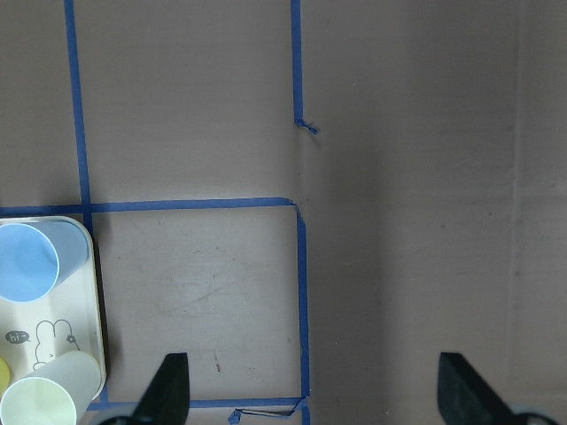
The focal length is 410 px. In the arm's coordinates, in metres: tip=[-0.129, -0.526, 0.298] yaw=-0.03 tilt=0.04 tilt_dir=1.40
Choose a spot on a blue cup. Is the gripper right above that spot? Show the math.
Blue cup: pixel (27, 265)
Where the gripper would land: (297, 245)
Offset right in the image ≈ -0.289 m
Offset up in the image ≈ -0.010 m
Image right, in the arm's axes = (cos(yaw), sin(yaw)) = (cos(-0.03), sin(-0.03)) = (1.000, -0.030)
Image up, in the arm's axes = (-sin(yaw), cos(yaw)) = (0.030, 1.000)
Move = offset right · image right + offset up · image up = -0.289 · (1.000, -0.030) + (-0.010) · (0.030, 1.000) = (-0.289, -0.001) m
Goal = tip + move = (-0.129, -0.526) + (-0.289, -0.001) = (-0.418, -0.527) m
Length of the move = √((-0.289)² + (-0.001)²) = 0.289 m
Lined up (within 0.02 m)? 0.289 ≥ 0.02, so no
